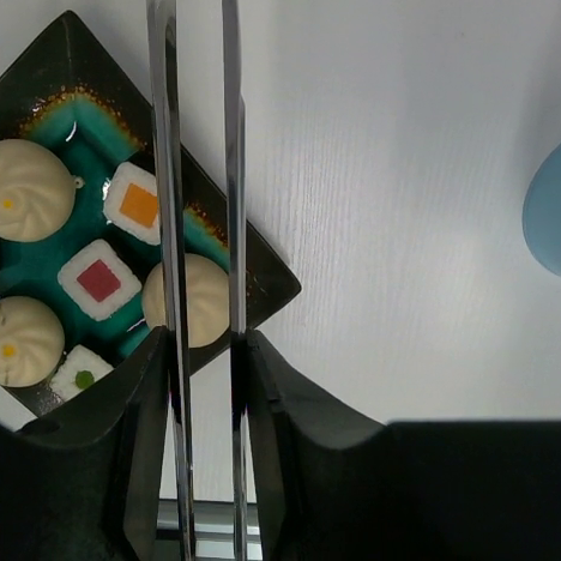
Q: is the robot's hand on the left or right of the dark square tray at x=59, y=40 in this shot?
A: right
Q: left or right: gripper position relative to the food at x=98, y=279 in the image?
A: right
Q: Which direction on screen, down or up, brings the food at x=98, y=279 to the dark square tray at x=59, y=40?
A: up
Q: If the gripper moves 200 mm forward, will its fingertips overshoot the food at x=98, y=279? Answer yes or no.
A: yes
